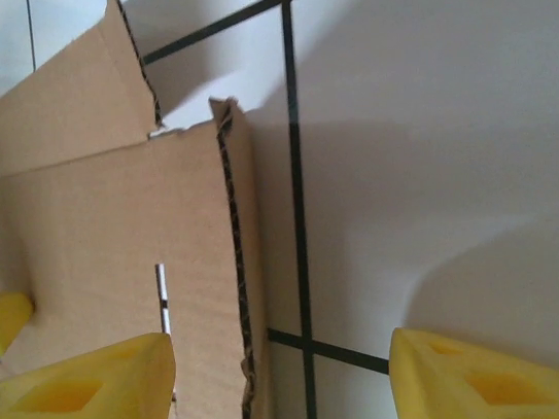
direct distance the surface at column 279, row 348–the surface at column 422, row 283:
54 millimetres
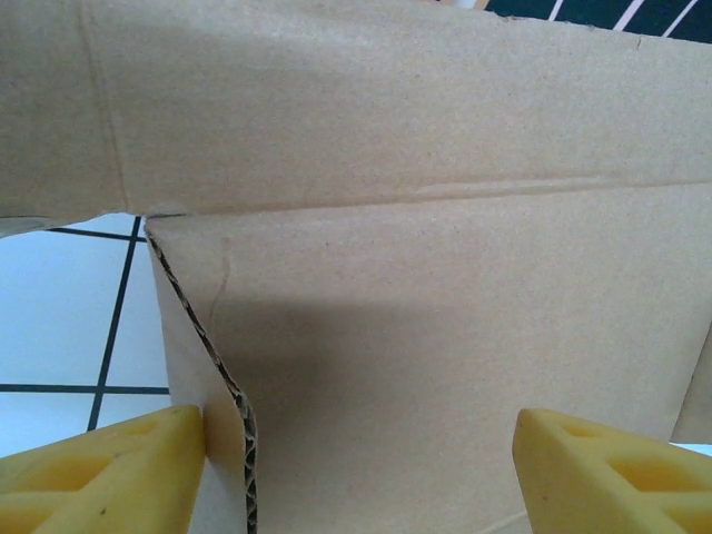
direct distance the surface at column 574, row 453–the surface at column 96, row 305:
263 millimetres
